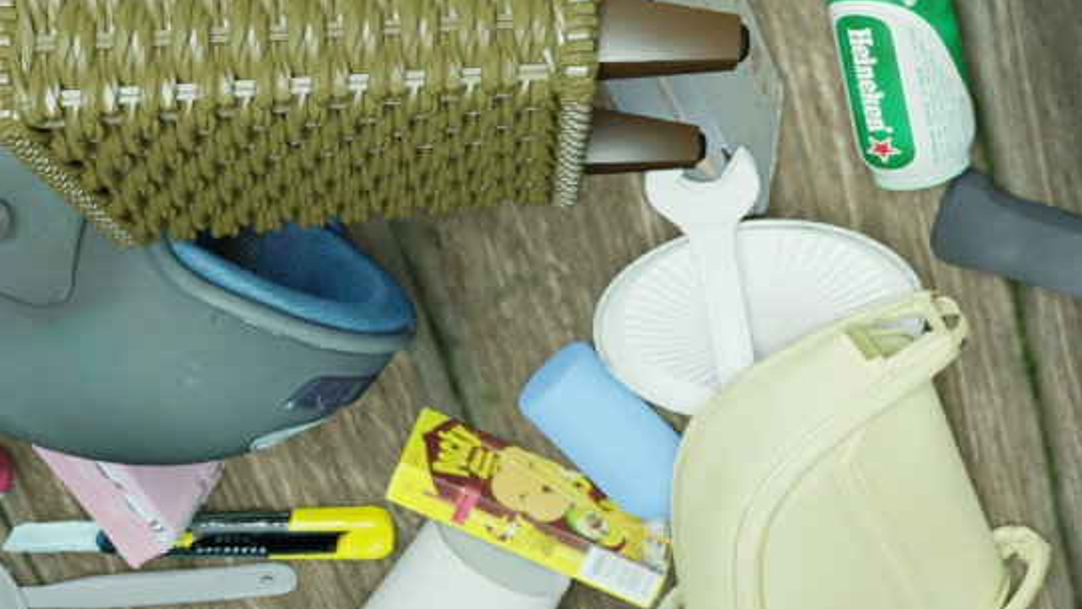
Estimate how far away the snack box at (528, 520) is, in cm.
95.9
